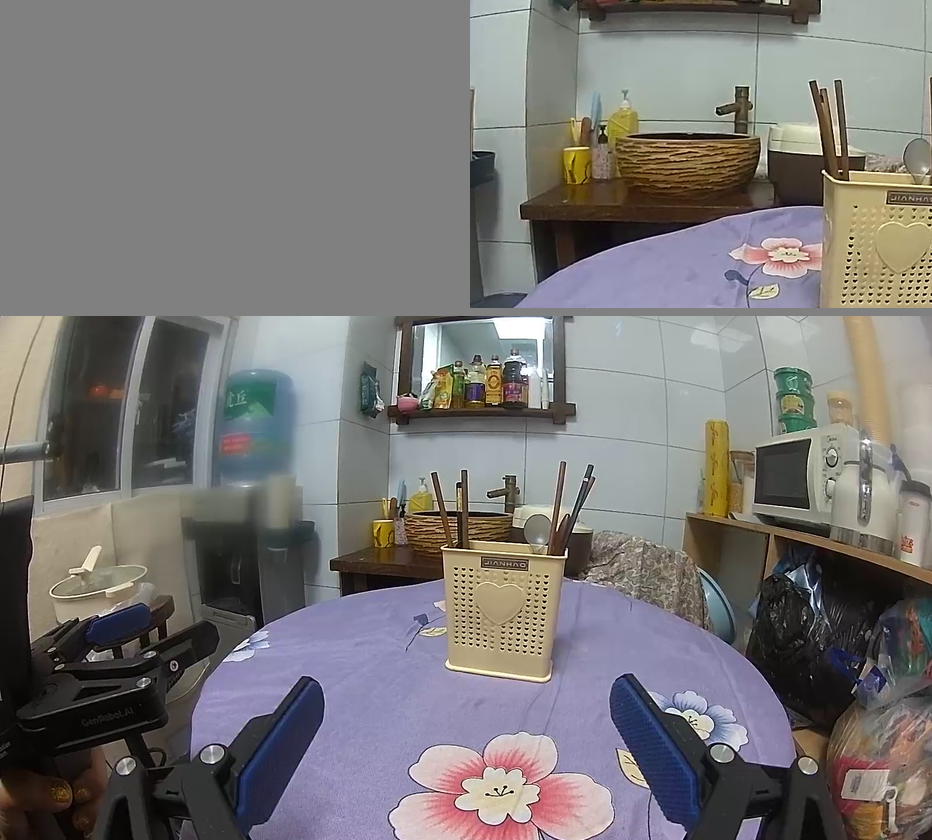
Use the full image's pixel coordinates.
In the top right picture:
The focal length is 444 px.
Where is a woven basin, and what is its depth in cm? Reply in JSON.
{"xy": [687, 160], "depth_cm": 100.0}
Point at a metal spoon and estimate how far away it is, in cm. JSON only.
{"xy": [917, 156], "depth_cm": 43.3}
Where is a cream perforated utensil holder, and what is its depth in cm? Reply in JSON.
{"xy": [893, 264], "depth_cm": 39.6}
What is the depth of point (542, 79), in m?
1.056
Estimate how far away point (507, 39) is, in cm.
92.5
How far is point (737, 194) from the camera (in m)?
1.107
